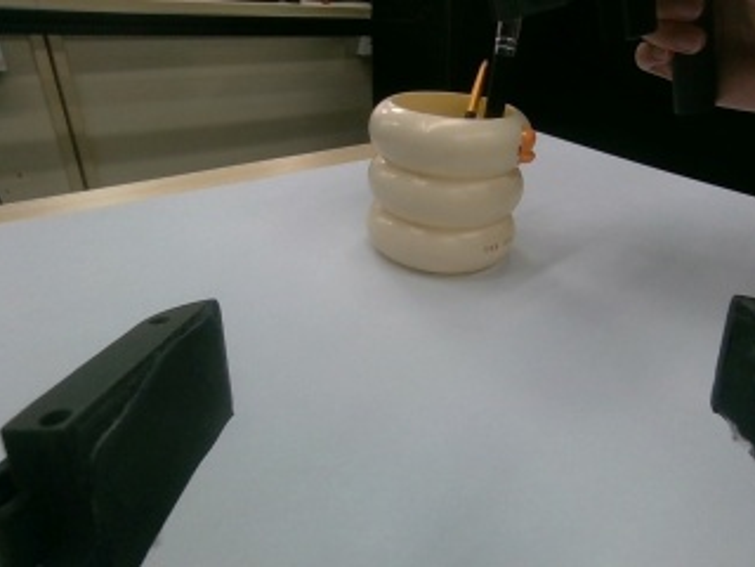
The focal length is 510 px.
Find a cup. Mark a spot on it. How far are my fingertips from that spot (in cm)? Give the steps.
Where the fingertips would meet: at (463, 317), depth ≈ 11.4 cm
Cup: at (447, 183), depth ≈ 30.2 cm
Ahead = object depth - fingertip depth = 30.2 - 11.4 = 18.8 cm
Right of the fingertips ≈ 0.6 cm
Down from the fingertips ≈ -6.7 cm
Straight-line distance = sqrt(ahead^2 + right^2 + down^2) = sqrt(18.8^2 + 0.6^2 + (-6.7)^2) = 20.0 cm
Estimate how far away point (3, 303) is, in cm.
27.0
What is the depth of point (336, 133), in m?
1.85
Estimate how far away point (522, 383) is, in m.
0.25
